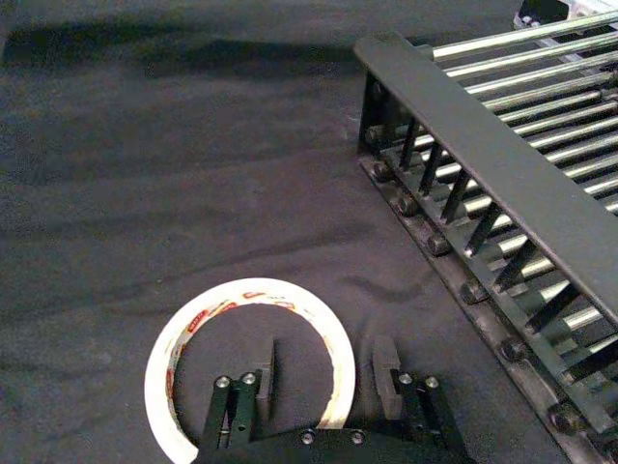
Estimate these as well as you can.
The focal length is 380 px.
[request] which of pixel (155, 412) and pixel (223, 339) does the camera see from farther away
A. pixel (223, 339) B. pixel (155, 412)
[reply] A. pixel (223, 339)
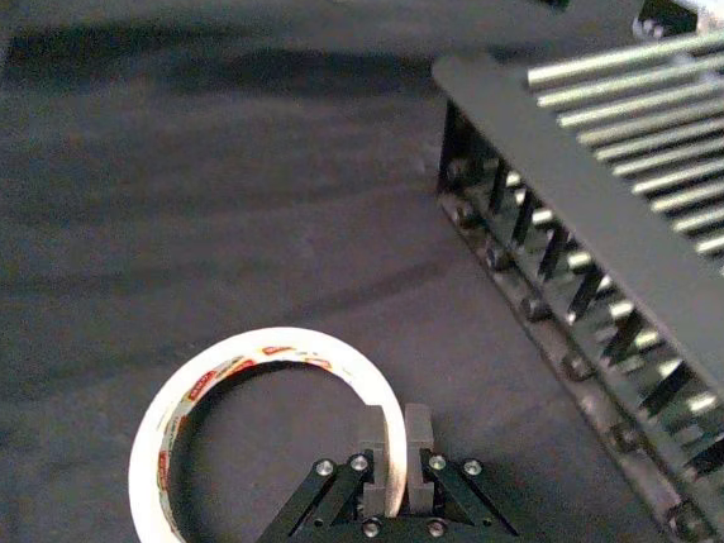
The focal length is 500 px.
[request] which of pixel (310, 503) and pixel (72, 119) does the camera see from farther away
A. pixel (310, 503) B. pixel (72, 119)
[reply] B. pixel (72, 119)
